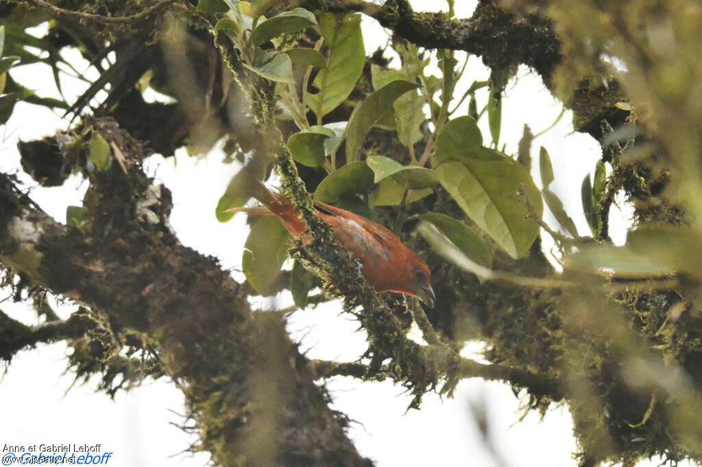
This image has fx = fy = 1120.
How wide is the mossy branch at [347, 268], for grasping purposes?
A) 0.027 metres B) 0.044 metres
A
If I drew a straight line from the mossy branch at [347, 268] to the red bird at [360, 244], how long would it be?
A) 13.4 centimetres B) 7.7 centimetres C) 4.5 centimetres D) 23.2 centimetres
A
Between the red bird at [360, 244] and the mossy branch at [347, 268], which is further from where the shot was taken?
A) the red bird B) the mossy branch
A
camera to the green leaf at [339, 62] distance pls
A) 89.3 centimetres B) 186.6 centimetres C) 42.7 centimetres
A
